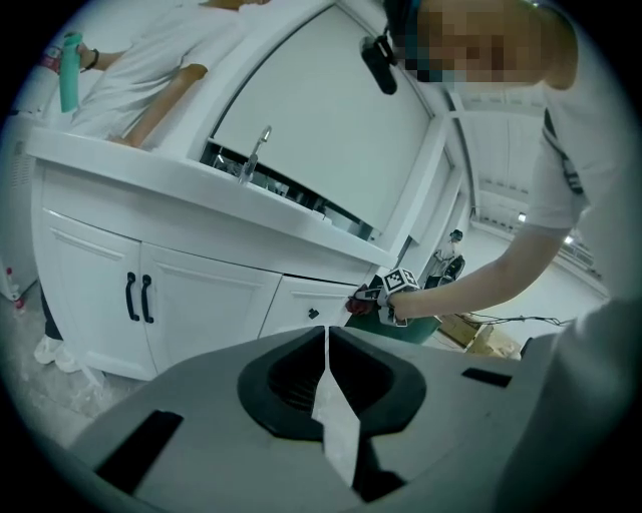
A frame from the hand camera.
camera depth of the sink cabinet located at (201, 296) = 24.8 centimetres.
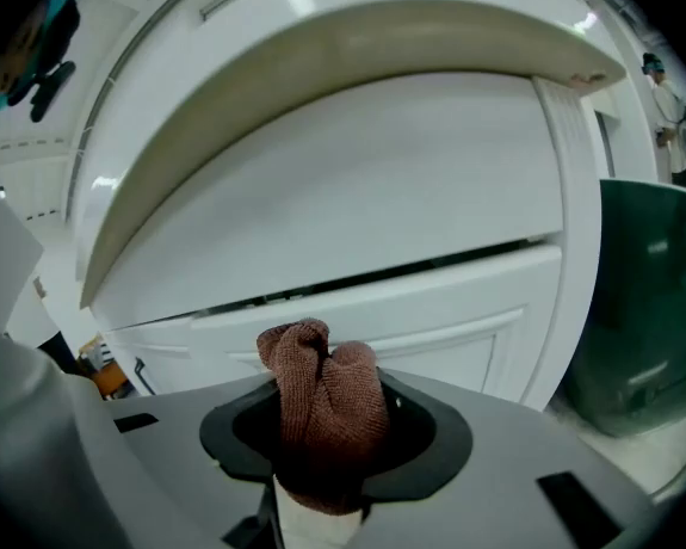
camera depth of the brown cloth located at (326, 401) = 7.3 centimetres.
